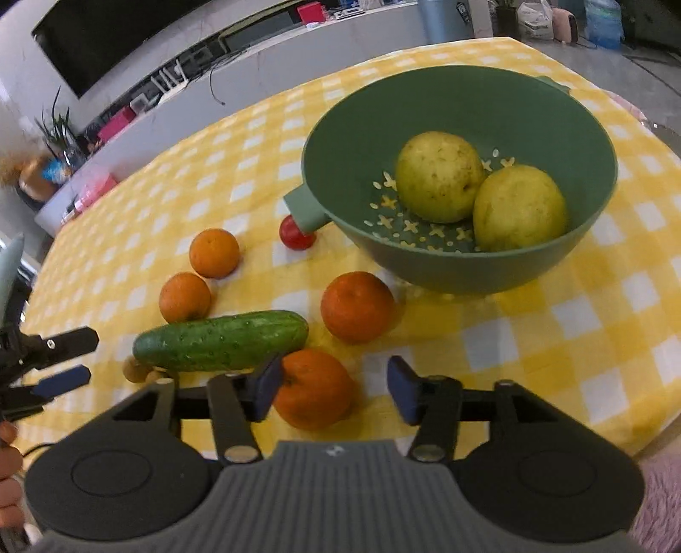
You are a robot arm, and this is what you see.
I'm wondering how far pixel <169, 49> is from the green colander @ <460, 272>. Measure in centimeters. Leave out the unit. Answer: 203.9
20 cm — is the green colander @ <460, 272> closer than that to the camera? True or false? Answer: true
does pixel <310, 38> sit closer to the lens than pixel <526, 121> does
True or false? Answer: false
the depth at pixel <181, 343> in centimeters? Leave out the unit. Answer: 20.1
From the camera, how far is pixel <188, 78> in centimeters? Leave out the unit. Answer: 141.2
